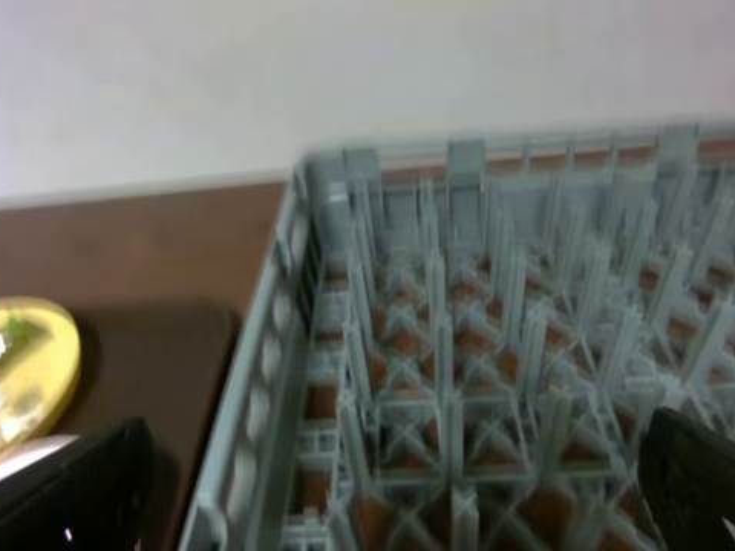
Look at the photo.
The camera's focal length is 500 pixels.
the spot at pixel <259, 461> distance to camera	26.0 cm
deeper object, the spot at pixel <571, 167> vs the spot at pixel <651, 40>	the spot at pixel <651, 40>
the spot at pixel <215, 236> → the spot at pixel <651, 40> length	52.0 cm
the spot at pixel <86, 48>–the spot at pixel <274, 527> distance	50.7 cm
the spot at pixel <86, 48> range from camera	51.9 cm
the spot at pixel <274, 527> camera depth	26.6 cm
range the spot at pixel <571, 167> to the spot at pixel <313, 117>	28.9 cm
